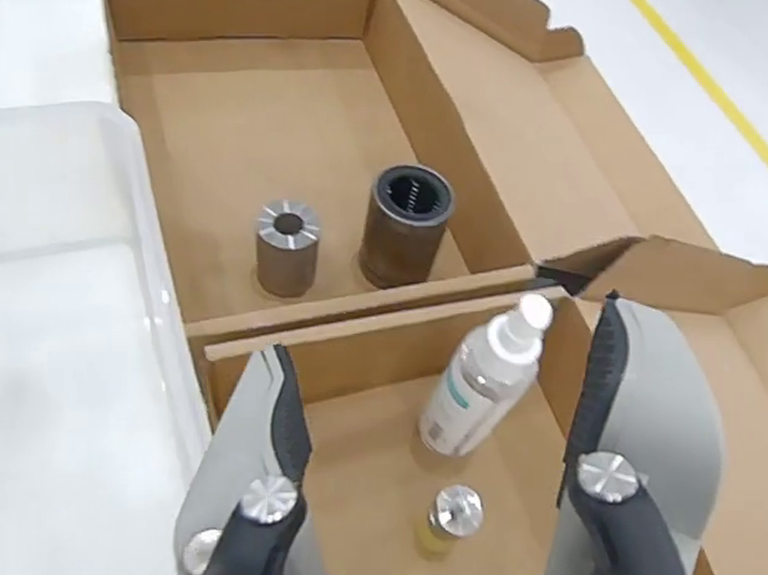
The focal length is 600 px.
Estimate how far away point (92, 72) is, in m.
0.441
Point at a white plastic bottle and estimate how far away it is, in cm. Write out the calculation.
Position in the image: (473, 387)
Edge pixels: (457, 347), (518, 401)
Size in pixels = √((518 - 457)² + (401 - 347)²) = 81 px
Physical size ≈ 4.1 cm
Depth = focal length · physical size / size in pixels = 600 · 4.1 / 81 = 30.4 cm
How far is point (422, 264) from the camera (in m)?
0.393
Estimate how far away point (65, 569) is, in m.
0.286
